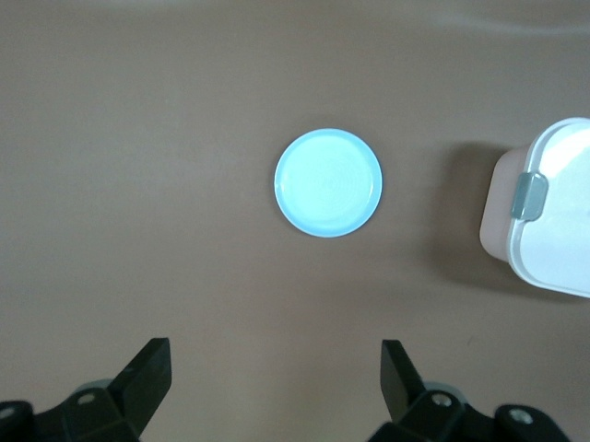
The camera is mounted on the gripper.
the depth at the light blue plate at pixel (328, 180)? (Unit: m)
0.629 metres.
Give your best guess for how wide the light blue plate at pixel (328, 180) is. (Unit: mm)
186 millimetres.
